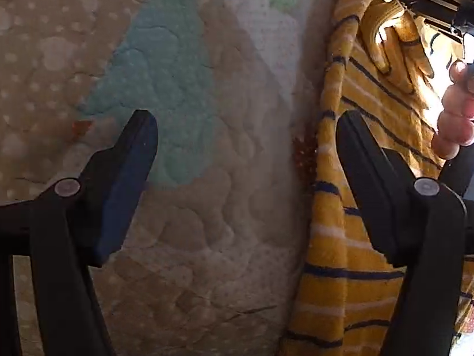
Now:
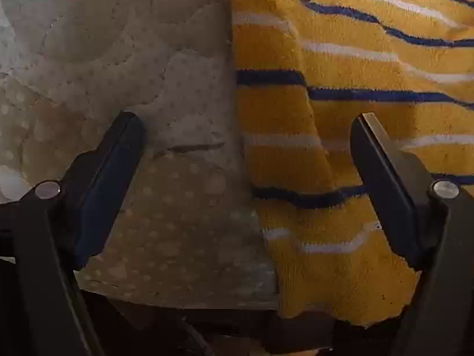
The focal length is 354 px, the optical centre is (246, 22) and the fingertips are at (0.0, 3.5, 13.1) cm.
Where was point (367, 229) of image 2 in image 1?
[346, 351]
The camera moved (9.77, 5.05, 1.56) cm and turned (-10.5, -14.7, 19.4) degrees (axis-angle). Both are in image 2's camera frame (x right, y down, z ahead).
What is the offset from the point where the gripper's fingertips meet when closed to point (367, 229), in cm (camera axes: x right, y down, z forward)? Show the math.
Match in image 1: (346, 351)
Lens distortion: too large to triangulate
Depth ≈ 11.5 cm
Right of the camera ≈ 4.7 cm
Down from the camera ≈ 8.1 cm
Offset = (right, down, depth) − fingertips = (4.7, 8.1, 11.5) − (0.0, 3.5, 13.1) = (4.7, 4.6, -1.6) cm
Would the fingertips close on that exact spot? no
